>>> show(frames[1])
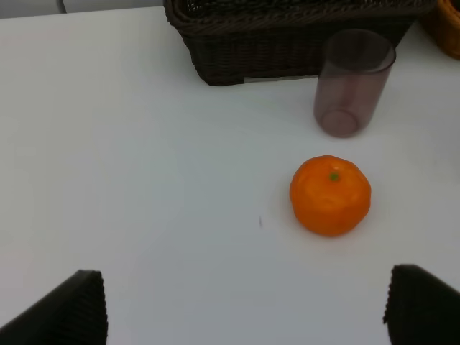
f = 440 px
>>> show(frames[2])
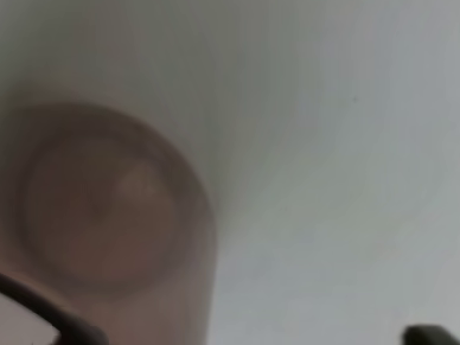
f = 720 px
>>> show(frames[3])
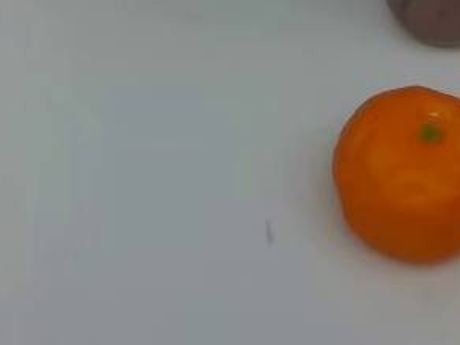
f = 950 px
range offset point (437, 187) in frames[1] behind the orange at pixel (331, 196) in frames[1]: 7 cm
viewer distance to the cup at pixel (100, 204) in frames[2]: 21 cm
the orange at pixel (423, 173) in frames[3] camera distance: 40 cm
